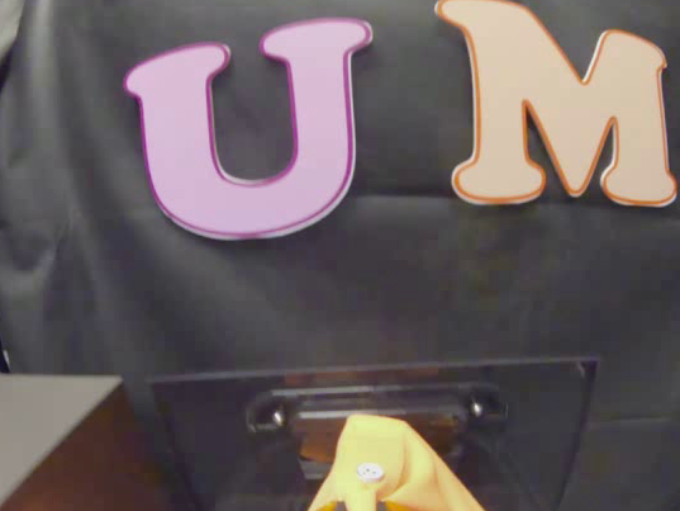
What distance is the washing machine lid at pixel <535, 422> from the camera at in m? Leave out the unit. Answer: 0.275
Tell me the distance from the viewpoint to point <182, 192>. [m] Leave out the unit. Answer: 0.477
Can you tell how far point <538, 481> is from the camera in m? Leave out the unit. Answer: 0.287
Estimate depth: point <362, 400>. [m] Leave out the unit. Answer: 0.277
